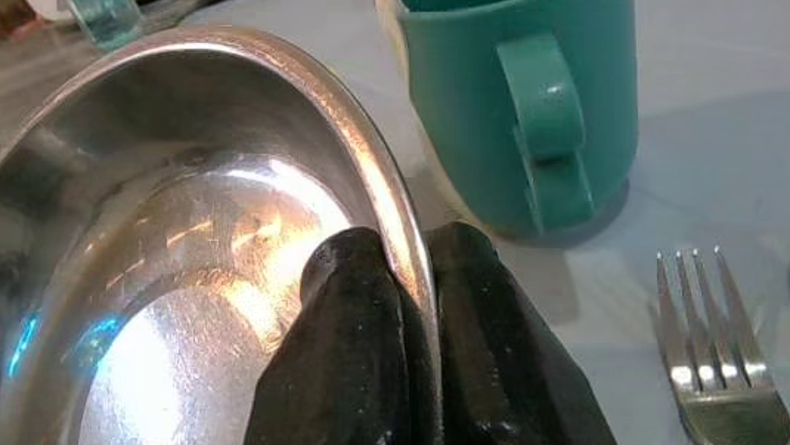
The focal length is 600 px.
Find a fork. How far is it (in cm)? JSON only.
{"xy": [730, 410], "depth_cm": 13.7}
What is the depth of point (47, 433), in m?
0.16
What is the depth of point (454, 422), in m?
0.06
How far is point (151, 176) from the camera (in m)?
0.16
